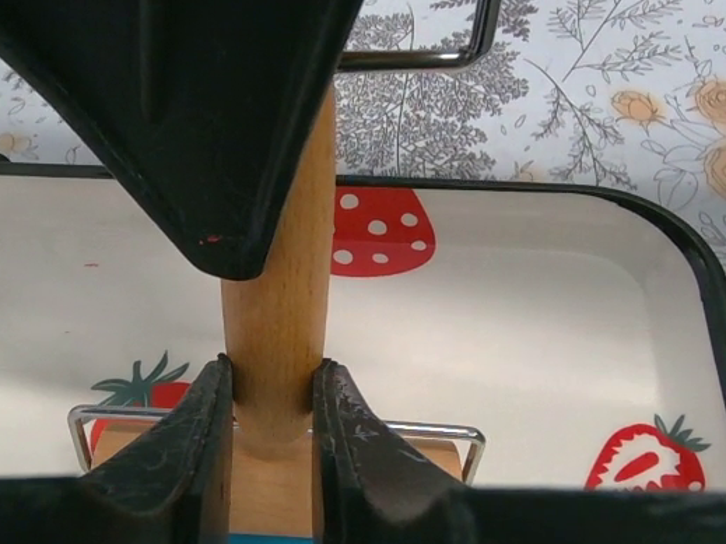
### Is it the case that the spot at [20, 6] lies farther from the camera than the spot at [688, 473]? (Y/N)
N

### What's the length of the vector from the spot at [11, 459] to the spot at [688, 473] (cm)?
23.2 cm

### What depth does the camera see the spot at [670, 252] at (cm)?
25.2 cm

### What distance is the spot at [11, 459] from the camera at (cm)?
20.0 cm

